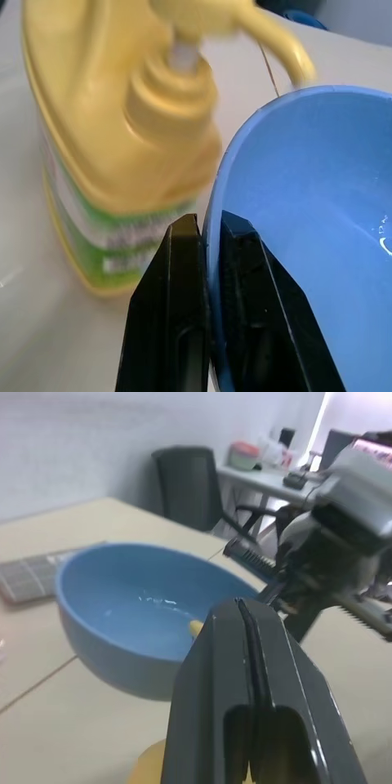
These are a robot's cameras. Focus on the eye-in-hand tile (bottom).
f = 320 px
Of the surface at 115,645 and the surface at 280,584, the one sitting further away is the surface at 280,584.
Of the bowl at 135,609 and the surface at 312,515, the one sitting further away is the bowl at 135,609.
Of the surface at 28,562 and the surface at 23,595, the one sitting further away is the surface at 28,562.
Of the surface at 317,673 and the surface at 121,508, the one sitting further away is the surface at 121,508.
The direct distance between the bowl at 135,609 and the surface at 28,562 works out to 398 mm.
